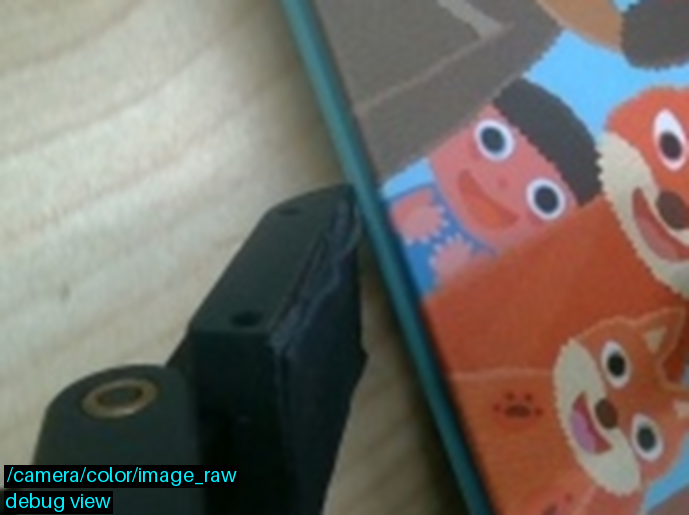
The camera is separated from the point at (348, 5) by 10 centimeters.
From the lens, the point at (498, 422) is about 9 centimeters away.
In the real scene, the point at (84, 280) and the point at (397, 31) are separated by 5 centimeters, point to point.
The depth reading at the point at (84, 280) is 11 centimeters.
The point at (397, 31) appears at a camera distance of 10 centimeters.
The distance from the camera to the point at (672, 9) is 12 centimeters.
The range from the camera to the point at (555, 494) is 9 centimeters.
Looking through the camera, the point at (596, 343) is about 10 centimeters away.
